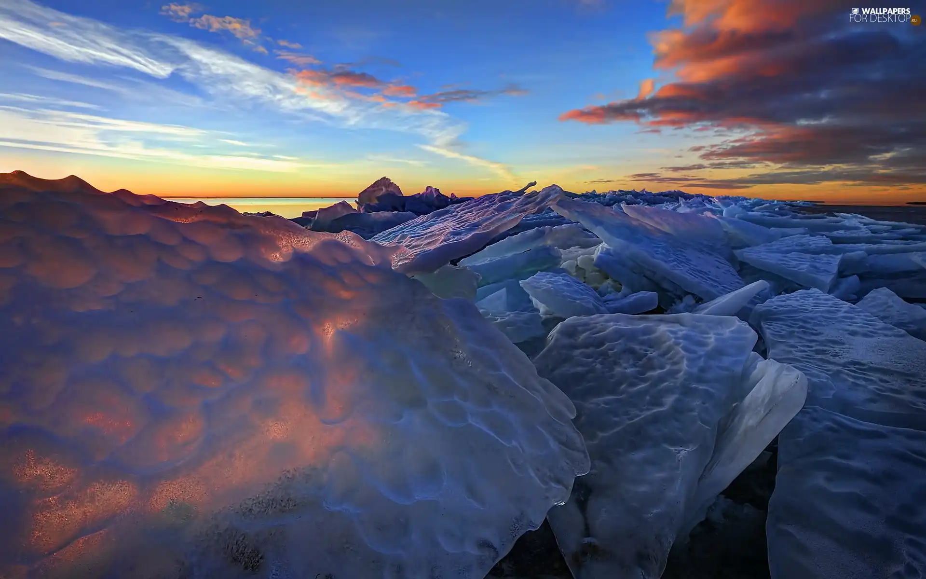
The white ice chunk @ (644, 429) measures 0.63m across.
Of the tilted ice slab @ (656, 250) and the white ice chunk @ (644, 429), the shallower in depth is the white ice chunk.
